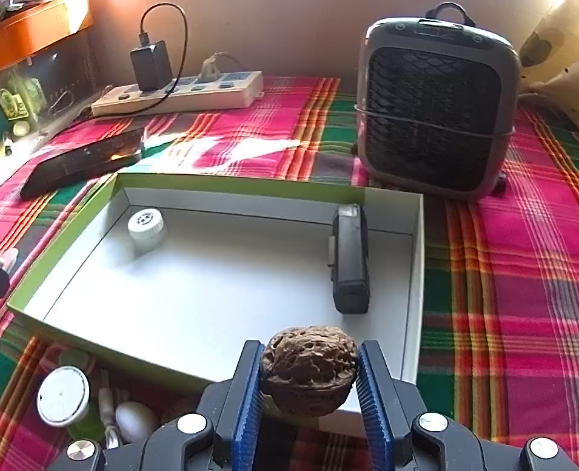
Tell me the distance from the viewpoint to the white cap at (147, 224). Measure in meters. Approximately 0.254 meters
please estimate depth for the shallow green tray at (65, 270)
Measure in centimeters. Approximately 23.8 centimeters
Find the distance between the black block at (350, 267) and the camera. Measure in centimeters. Approximately 19.9 centimeters
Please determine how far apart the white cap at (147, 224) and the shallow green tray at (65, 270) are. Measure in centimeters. Approximately 7.2 centimeters
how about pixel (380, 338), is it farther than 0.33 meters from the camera Nope
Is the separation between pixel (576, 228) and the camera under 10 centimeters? Nope
